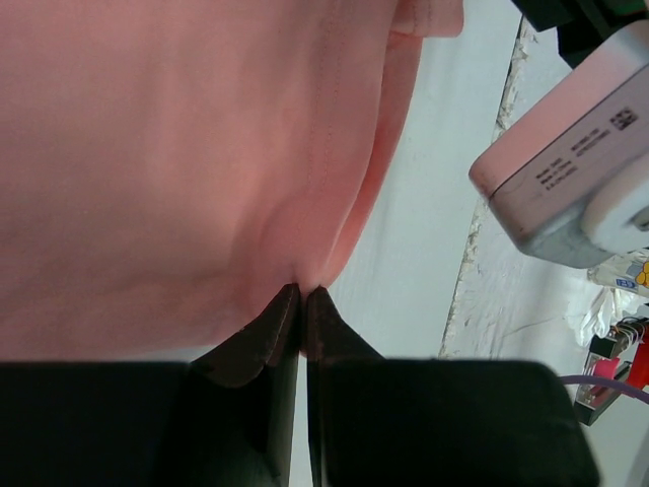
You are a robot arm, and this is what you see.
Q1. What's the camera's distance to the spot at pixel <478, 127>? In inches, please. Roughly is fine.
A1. 10 in

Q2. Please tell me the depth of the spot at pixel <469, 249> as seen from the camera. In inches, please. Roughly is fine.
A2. 11 in

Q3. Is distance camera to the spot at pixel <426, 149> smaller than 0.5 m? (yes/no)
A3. yes

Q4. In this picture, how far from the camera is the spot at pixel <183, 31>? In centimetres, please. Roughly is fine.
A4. 12 cm

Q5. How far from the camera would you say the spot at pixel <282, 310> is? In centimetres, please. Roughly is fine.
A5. 11 cm

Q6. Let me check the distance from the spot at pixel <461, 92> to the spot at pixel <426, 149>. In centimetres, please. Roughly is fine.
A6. 4 cm

